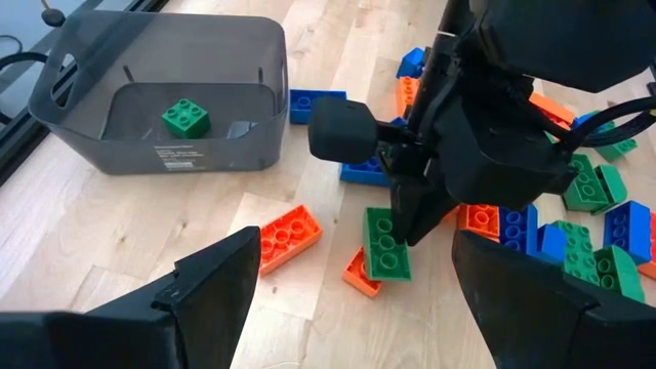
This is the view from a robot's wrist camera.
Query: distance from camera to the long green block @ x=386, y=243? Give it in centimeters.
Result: 27.2
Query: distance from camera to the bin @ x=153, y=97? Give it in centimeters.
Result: 37.3
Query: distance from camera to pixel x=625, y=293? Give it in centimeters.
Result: 28.8
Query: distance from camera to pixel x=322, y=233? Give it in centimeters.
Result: 31.6
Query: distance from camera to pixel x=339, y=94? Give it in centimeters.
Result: 38.5
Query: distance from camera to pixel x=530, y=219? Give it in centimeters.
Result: 31.1
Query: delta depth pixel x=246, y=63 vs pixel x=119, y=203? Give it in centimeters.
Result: 6.5
